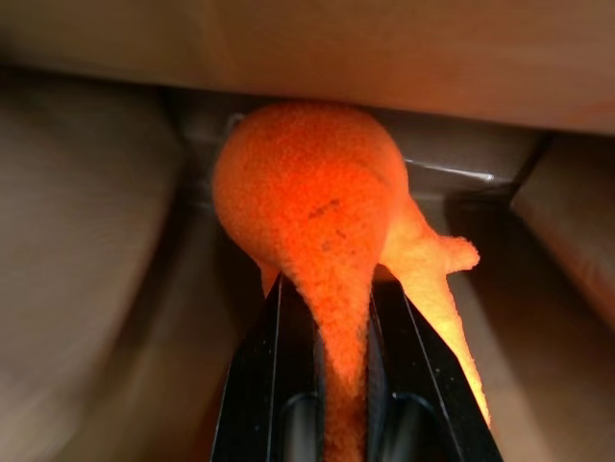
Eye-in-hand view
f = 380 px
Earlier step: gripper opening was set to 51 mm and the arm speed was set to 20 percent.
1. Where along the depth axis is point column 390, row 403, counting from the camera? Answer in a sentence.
Point column 390, row 403 sits about 61 millimeters away.
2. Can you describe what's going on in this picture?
A fuzzy, bright orange object that looks like a soft toy sits between two dark gripper fingers. Around it are the brownish walls of what seems to be a box or bin, and parts of the view are blurry.
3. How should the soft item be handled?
Grip it gently and lift slowly.
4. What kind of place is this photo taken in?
It looks like the inside of a box or bin with plain brownish walls.
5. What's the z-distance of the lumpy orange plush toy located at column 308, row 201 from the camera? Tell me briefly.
Looks like 77 millimeters.
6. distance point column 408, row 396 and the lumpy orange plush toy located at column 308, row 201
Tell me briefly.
About 39 millimeters.
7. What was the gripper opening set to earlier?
The gripper opening was set to 51 mm.
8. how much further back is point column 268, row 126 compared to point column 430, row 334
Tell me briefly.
22 millimeters, approximately.
